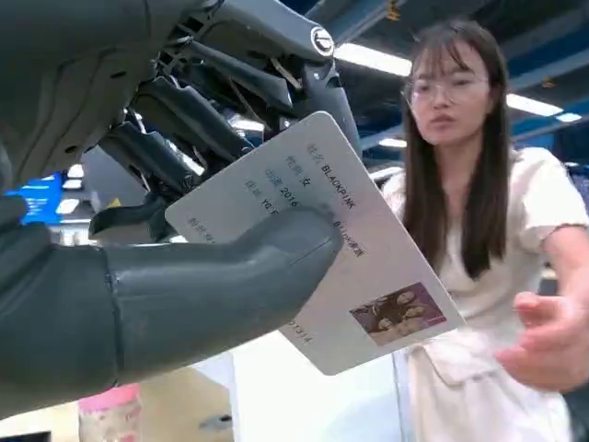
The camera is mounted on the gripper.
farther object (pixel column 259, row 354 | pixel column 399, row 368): pixel column 399, row 368
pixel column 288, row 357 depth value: 0.353 m
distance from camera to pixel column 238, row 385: 0.326 m
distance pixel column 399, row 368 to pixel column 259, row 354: 0.162 m
